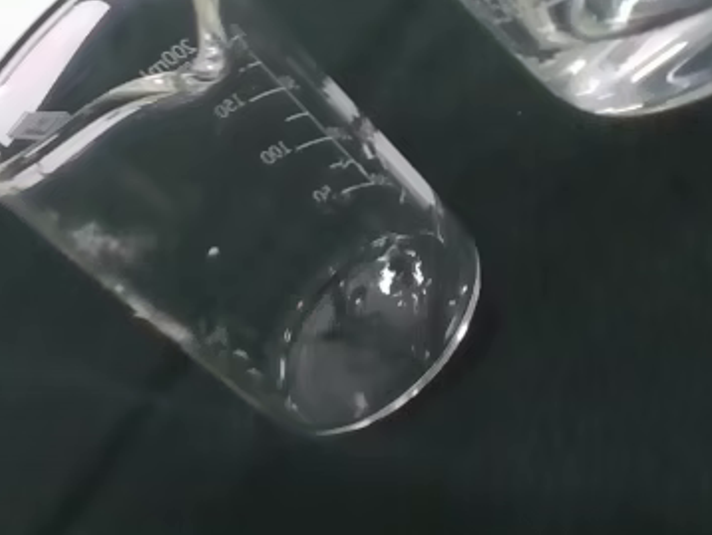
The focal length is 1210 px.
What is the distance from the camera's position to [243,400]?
30.0cm

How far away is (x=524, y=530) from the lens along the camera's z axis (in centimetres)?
21.8

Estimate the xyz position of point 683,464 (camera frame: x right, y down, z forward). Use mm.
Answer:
(55, 33, 204)

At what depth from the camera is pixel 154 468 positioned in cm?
30.7

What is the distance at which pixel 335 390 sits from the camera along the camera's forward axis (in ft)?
0.861

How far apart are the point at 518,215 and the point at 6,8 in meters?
1.590

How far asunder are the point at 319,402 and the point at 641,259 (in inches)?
2.97

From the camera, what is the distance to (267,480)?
274 mm

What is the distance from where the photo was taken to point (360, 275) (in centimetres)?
25.5

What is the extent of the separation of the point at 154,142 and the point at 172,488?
10.5cm

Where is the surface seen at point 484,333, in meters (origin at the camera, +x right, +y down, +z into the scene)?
(0.027, 0.014, 0.259)

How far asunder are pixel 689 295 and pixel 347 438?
8.1 centimetres

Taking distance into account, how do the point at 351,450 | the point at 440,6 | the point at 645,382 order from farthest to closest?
the point at 440,6
the point at 351,450
the point at 645,382

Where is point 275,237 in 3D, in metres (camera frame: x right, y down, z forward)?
(-0.016, -0.006, 0.245)

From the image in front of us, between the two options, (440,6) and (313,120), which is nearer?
(313,120)

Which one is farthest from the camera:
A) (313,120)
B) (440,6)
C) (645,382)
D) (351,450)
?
(440,6)

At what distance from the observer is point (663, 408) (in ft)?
0.703

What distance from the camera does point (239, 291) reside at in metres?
0.249

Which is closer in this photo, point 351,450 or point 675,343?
point 675,343

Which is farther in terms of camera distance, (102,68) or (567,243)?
(567,243)

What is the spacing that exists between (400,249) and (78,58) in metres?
0.077

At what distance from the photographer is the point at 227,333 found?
10.01 inches

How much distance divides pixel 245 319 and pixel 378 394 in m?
0.033
